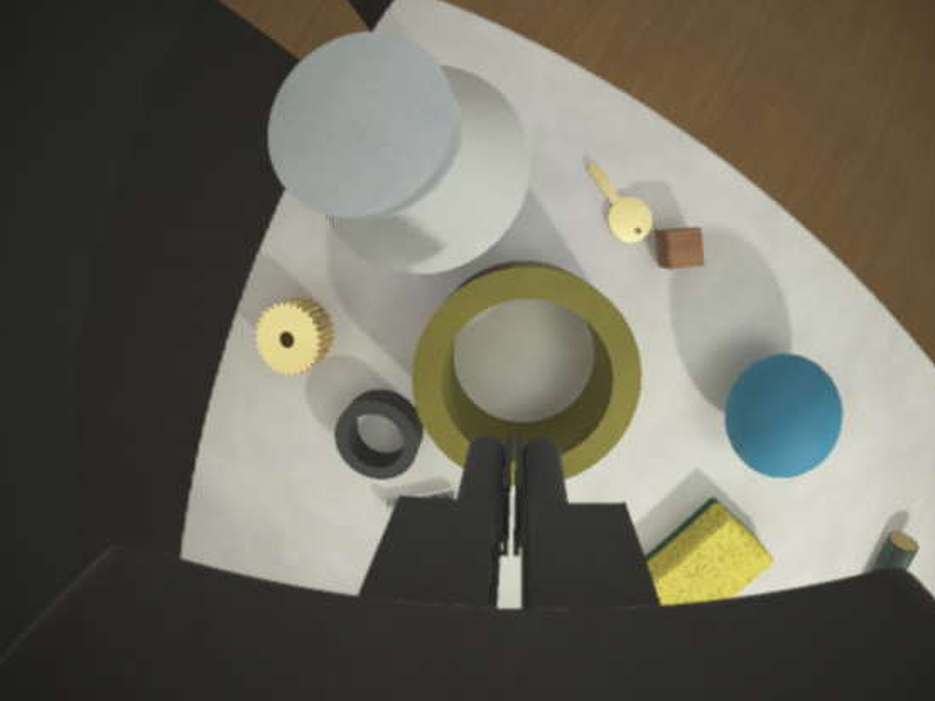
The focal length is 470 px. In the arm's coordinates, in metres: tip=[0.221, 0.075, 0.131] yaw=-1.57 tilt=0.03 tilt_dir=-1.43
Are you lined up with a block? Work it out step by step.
Block: pixel (679, 247)
Where the gripper would land: (510, 353)
Offset right in the picture: about 0.081 m
Offset up in the picture: about 0.062 m
Picture right, in the arm's axes = (cos(yaw), sin(yaw)) = (cos(-1.57), sin(-1.57)) = (0.001, -1.000)
Picture up, in the arm's axes = (-sin(yaw), cos(yaw)) = (1.000, 0.001)
Move = offset right * picture right + offset up * picture up = 0.081 * (0.001, -1.000) + 0.062 * (1.000, 0.001) = (0.062, -0.081) m
Goal = tip + move = (0.221, 0.075) + (0.062, -0.081) = (0.283, -0.006) m
Length of the move = sqrt(0.062^2 + (-0.081)^2) = 0.102 m
Lined up (within 0.02 m)? 0.102 >= 0.02, so no
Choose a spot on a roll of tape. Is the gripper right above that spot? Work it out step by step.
Roll of tape: pixel (569, 426)
Where the gripper would land: (510, 353)
Offset right in the picture: about 0.031 m
Offset up in the picture: about -0.031 m
Picture right, in the arm's axes = (cos(yaw), sin(yaw)) = (cos(-1.57), sin(-1.57)) = (0.001, -1.000)
Picture up, in the arm's axes = (-sin(yaw), cos(yaw)) = (1.000, 0.001)
Move = offset right * picture right + offset up * picture up = 0.031 * (0.001, -1.000) + (-0.031) * (1.000, 0.001) = (-0.031, -0.031) m
Goal = tip + move = (0.221, 0.075) + (-0.031, -0.031) = (0.190, 0.044) m
Length of the move = sqrt((-0.031)^2 + (-0.031)^2) = 0.044 m
Lined up (within 0.02 m)? 0.044 >= 0.02, so no
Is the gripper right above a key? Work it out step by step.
Key: pixel (623, 210)
Where the gripper would land: (510, 353)
Offset right in the picture: about 0.055 m
Offset up in the picture: about 0.079 m
Picture right, in the arm's axes = (cos(yaw), sin(yaw)) = (cos(-1.57), sin(-1.57)) = (0.001, -1.000)
Picture up, in the arm's axes = (-sin(yaw), cos(yaw)) = (1.000, 0.001)
Move = offset right * picture right + offset up * picture up = 0.055 * (0.001, -1.000) + 0.079 * (1.000, 0.001) = (0.079, -0.055) m
Goal = tip + move = (0.221, 0.075) + (0.079, -0.055) = (0.300, 0.020) m
Length of the move = sqrt(0.079^2 + (-0.055)^2) = 0.096 m
Lined up (within 0.02 m)? 0.096 >= 0.02, so no
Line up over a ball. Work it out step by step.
Ball: pixel (783, 416)
Where the gripper would land: (510, 353)
Offset right in the picture: about 0.130 m
Offset up in the picture: about -0.011 m
Picture right, in the arm's axes = (cos(yaw), sin(yaw)) = (cos(-1.57), sin(-1.57)) = (0.001, -1.000)
Picture up, in the arm's axes = (-sin(yaw), cos(yaw)) = (1.000, 0.001)
Move = offset right * picture right + offset up * picture up = 0.130 * (0.001, -1.000) + (-0.011) * (1.000, 0.001) = (-0.011, -0.130) m
Goal = tip + move = (0.221, 0.075) + (-0.011, -0.130) = (0.210, -0.055) m
Length of the move = sqrt((-0.011)^2 + (-0.130)^2) = 0.130 m
Already lined up (within 0.02 m)? 0.130 >= 0.02, so no
